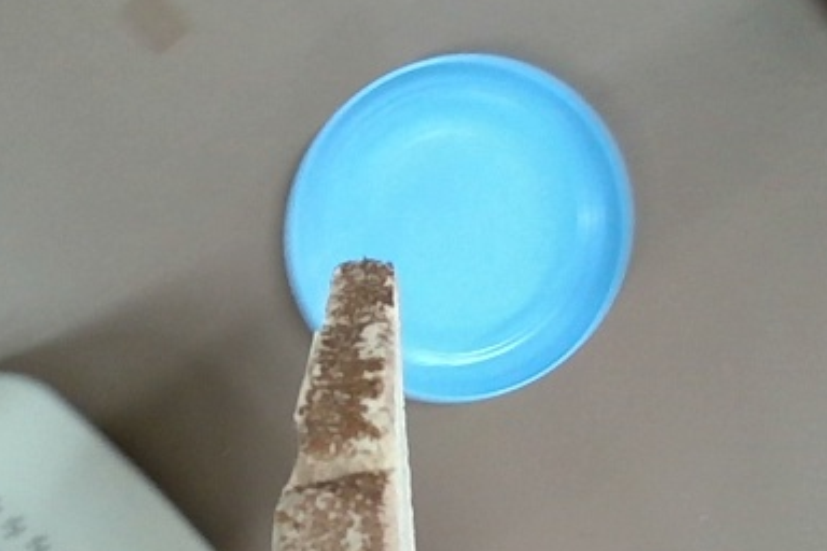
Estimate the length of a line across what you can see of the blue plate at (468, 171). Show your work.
True size: about 19.8 cm
Edge pixels: (325, 127), (599, 318)
Size in the image = sqrt((599 - 325)^2 + (318 - 127)^2) = 334 px
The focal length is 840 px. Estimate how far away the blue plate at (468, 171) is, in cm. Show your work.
Distance = focal length * true size / size in the image = 840 * 19.8 / 334 = 49.8 cm
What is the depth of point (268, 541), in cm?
54.4
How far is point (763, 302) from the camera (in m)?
0.545
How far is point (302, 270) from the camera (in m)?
0.472
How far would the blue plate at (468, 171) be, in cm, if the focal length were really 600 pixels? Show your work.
Distance = focal length * true size / size in the image = 600 * 19.8 / 334 = 35.6 cm
